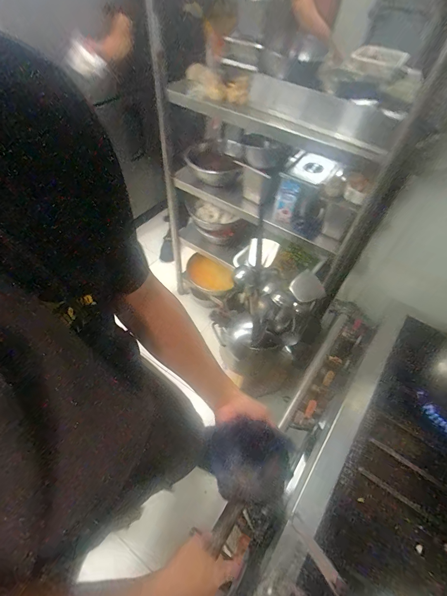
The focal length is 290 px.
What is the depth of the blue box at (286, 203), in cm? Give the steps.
Edge pixels: (293, 179), (279, 222)
Actual size ≈ 15.9 cm
Size in pixels = √((293 − 279)² + (222 − 179)²) = 45 px
Depth = focal length × actual size / size in pixels = 290 × 15.9 / 45 = 102.5 cm
